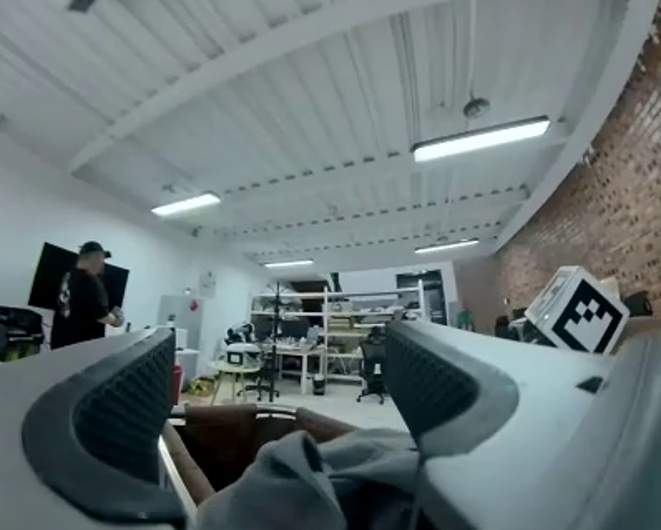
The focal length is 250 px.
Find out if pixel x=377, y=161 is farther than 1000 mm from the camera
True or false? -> true
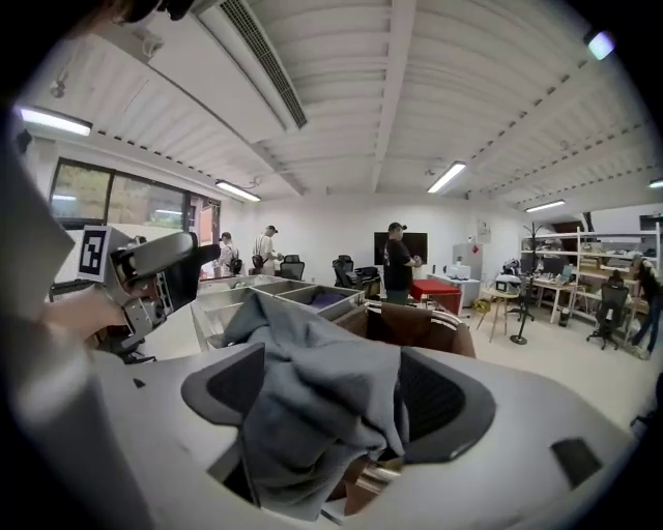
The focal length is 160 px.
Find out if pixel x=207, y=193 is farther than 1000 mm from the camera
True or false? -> true
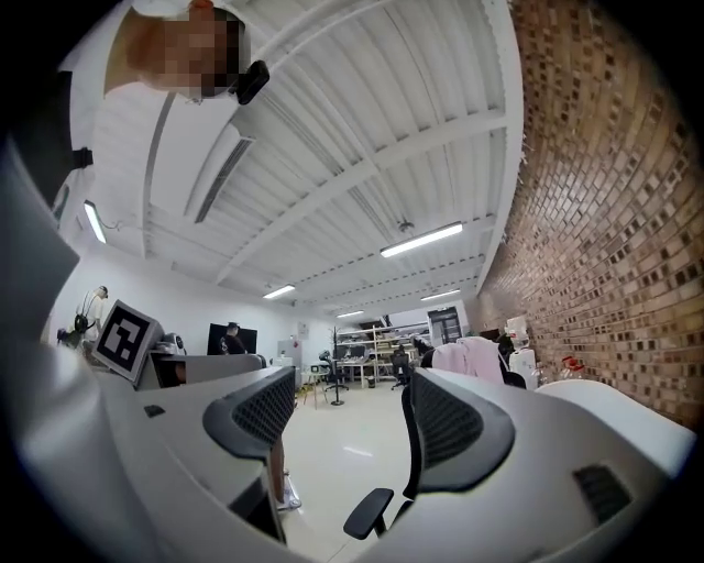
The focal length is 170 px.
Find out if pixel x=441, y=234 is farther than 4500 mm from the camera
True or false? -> false
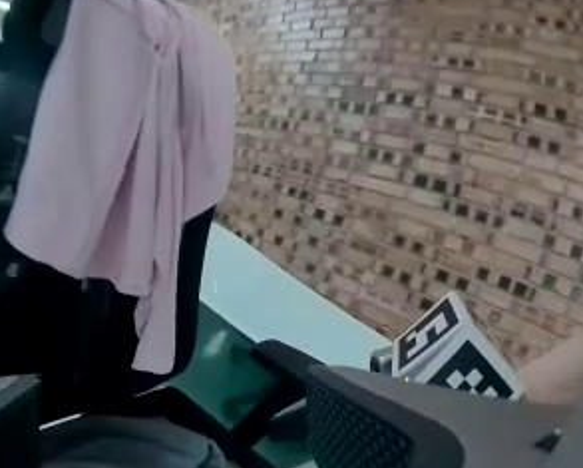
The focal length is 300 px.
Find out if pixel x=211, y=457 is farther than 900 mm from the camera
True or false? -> false
